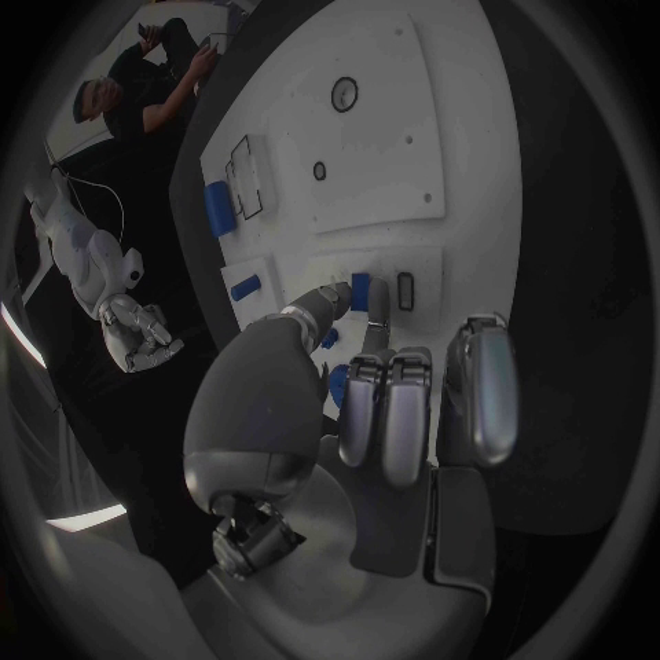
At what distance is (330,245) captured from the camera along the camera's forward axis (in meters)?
0.162

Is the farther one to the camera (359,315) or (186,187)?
(186,187)

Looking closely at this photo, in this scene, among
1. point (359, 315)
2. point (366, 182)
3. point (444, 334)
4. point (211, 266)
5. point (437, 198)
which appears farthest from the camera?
point (211, 266)

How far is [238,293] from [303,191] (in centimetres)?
12.4

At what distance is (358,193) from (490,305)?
115mm

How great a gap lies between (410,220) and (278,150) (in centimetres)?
13.9

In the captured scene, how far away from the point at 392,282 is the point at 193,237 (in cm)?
52.3

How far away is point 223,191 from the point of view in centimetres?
20.1

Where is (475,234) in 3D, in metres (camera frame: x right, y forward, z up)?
(0.091, 0.092, 0.050)

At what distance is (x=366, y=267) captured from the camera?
5.58 inches

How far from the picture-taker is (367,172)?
0.109 meters

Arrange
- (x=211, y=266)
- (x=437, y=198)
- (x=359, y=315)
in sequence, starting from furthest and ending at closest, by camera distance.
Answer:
(x=211, y=266)
(x=359, y=315)
(x=437, y=198)

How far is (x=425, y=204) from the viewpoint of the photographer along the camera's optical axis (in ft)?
0.320

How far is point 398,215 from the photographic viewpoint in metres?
0.111

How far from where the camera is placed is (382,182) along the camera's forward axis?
10.6 cm

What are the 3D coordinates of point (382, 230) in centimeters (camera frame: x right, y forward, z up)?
(3.8, 13.0, 6.1)

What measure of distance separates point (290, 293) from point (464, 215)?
0.626ft

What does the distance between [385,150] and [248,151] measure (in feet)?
0.456

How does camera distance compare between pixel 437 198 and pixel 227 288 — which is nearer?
pixel 437 198

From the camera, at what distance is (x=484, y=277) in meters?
0.098

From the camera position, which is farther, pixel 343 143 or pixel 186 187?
pixel 186 187

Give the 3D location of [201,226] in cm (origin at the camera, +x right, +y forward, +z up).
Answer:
(-29.7, 33.4, 19.1)

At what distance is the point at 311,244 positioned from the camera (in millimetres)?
175
